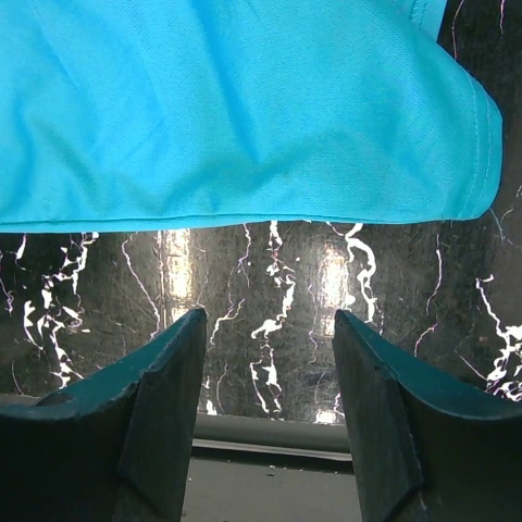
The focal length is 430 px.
Operator question: is the teal fabric at (x=86, y=114) on the right of the gripper? (Y/N)
N
How far should I advance the hand so its fingertips are level with the teal fabric at (x=86, y=114)? No need to be exact.
15 cm
